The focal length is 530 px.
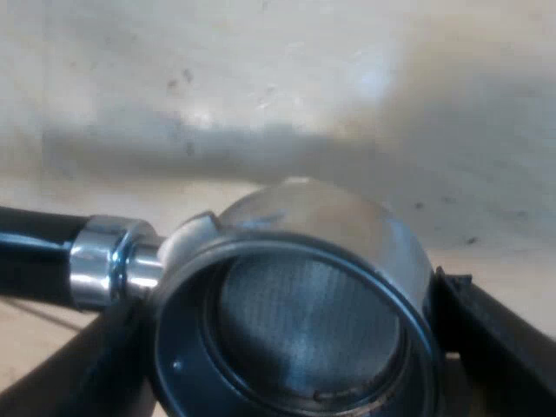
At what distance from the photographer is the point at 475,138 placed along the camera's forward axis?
6.77 inches

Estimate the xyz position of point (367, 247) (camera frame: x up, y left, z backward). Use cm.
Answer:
(-0.6, -1.5, -10.0)

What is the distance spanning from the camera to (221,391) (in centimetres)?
12.3

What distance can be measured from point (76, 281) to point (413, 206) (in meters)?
0.111

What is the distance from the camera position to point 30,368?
0.264 m

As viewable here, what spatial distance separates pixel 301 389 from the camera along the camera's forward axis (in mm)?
128

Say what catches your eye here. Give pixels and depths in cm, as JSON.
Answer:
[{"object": "metal holder", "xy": [303, 226], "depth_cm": 9.9}]

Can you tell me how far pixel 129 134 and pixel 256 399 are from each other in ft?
0.407

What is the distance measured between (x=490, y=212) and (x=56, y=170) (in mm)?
171

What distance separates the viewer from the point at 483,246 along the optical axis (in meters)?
0.182

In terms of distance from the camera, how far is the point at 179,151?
204mm

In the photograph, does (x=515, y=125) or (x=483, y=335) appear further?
(x=515, y=125)

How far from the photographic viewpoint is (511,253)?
18.0cm

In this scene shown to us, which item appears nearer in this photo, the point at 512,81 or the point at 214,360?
the point at 214,360

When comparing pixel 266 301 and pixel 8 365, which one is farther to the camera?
pixel 8 365

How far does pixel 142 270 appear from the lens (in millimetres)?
130

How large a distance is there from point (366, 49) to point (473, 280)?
8.7cm

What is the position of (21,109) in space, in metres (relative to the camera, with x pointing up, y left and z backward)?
(0.044, 0.108, -0.219)
